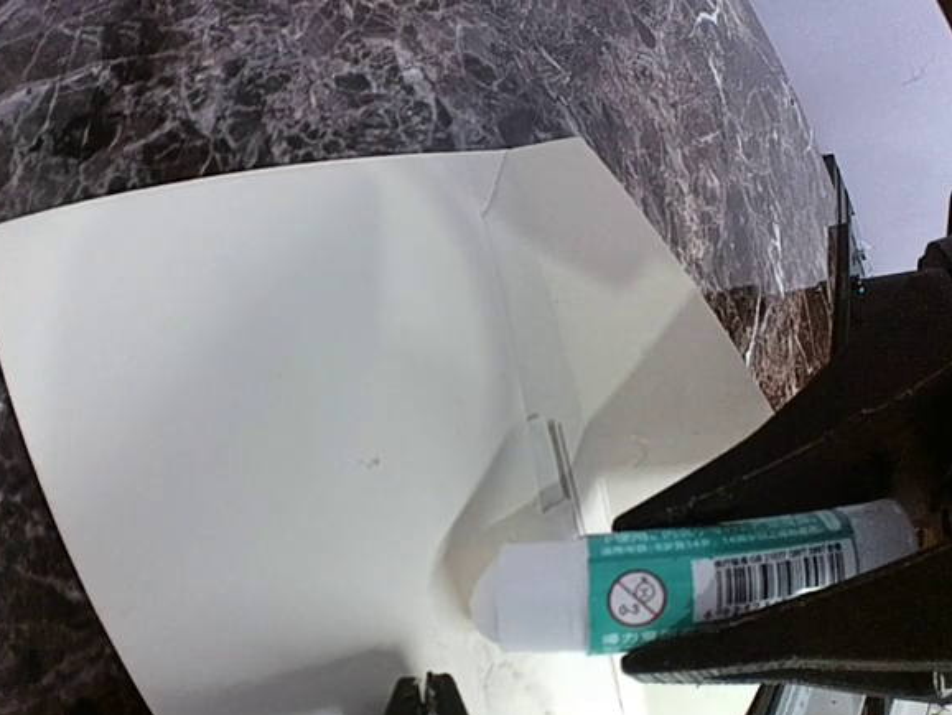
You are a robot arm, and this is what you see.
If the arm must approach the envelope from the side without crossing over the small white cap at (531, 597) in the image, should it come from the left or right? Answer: left
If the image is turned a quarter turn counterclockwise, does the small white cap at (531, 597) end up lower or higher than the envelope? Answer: higher
